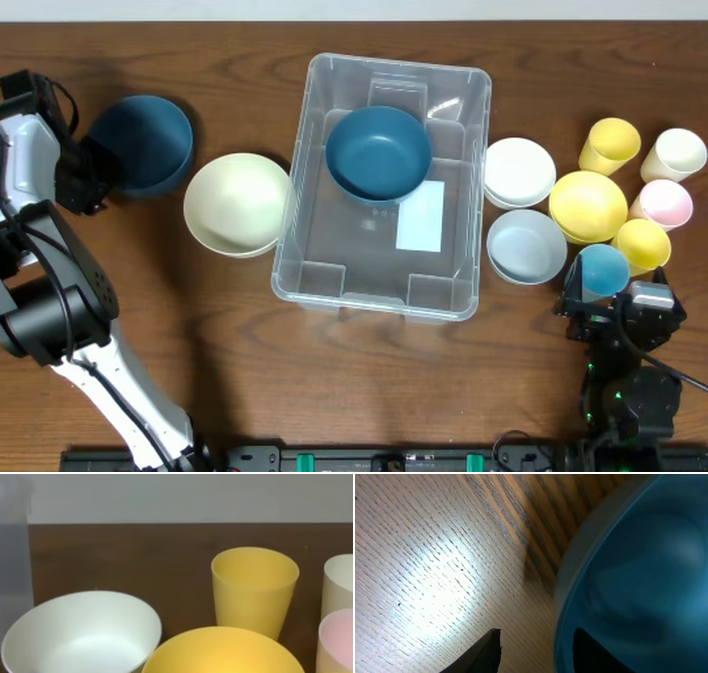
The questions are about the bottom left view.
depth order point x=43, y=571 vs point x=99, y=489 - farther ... Point x=99, y=489.
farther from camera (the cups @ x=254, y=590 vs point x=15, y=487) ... Point x=15, y=487.
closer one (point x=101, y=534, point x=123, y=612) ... Point x=123, y=612.
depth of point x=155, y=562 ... 52 centimeters.
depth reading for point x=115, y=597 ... 37 centimeters.
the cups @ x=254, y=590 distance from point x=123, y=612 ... 13 centimeters.
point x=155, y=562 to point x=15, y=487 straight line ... 20 centimeters.
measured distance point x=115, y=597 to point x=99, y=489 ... 28 centimeters.
